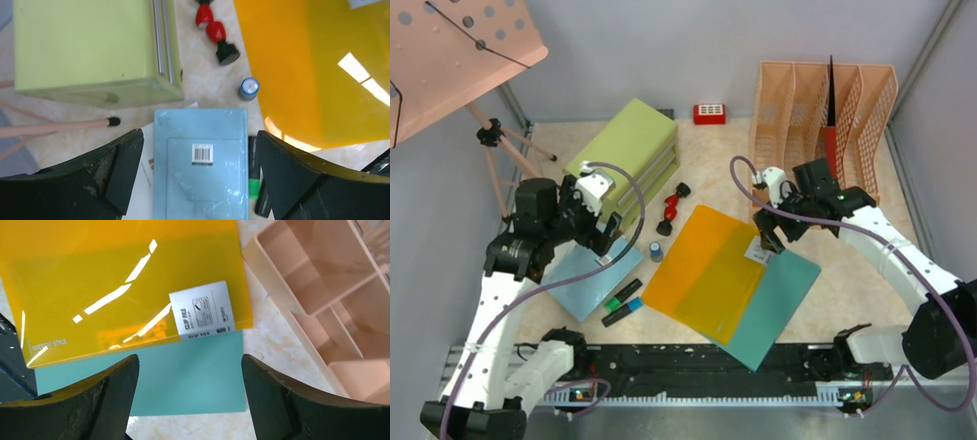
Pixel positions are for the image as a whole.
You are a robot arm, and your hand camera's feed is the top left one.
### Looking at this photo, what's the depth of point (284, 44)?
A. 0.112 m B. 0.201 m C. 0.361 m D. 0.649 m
C

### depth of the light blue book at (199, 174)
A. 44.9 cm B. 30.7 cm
B

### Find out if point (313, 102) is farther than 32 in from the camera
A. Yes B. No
B

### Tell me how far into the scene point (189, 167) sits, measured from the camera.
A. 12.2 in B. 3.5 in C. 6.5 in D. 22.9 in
A

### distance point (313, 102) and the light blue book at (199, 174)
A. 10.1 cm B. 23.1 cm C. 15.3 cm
B

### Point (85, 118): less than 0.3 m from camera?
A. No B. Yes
A

